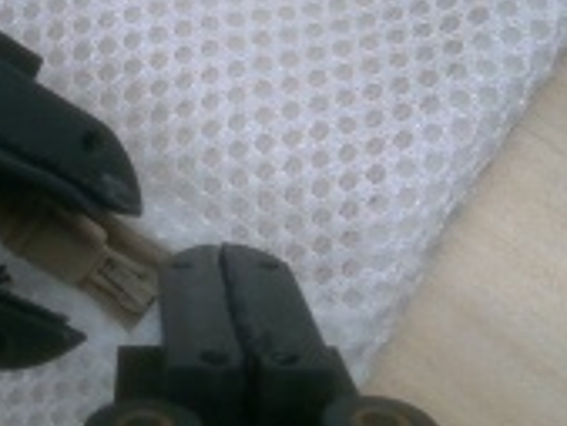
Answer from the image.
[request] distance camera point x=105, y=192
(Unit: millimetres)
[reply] 96 millimetres
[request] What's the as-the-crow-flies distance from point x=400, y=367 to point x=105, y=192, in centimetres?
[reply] 5.1 centimetres
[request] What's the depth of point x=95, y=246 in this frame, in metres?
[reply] 0.096 metres
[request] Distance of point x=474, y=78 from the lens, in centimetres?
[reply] 11.3 centimetres
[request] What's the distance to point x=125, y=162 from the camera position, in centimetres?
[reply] 9.5 centimetres
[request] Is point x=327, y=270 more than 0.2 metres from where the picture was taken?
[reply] no
